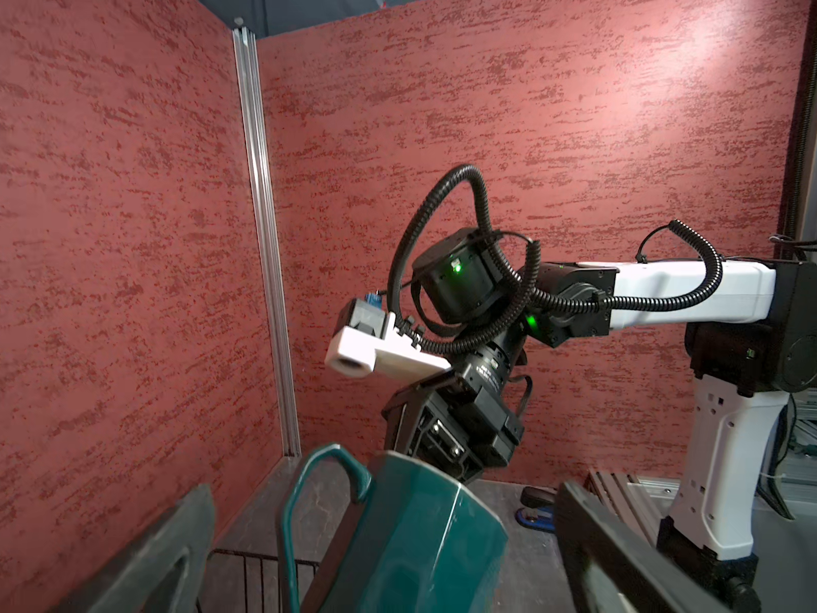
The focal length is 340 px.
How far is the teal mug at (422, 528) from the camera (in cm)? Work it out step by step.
Physical span ≈ 10.9 cm
Edges: (277, 528), (504, 528)
Span in pixels = 504 - 277 = 227 px
Distance from the camera = focal length * physical span / span in pixels = 340 * 10.9 / 227 = 16.3 cm
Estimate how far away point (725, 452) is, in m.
0.371
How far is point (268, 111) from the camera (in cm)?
79.1
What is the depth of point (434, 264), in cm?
28.9
